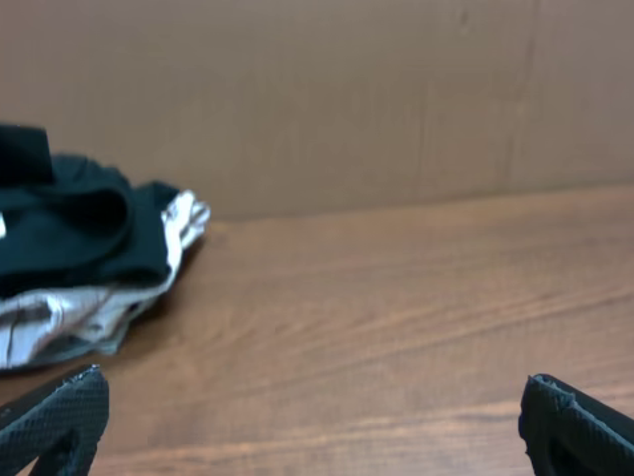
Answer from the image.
Operator: On which side should I place a label so it stays clear of the black garment at pixel (x=83, y=238), right or left?
[A] left
[B] right
Robot: B
Operator: If the camera rolled a half turn around its lens axis, which side of the image would the black garment at pixel (x=83, y=238) be on, right or left?
[A] right
[B] left
Robot: A
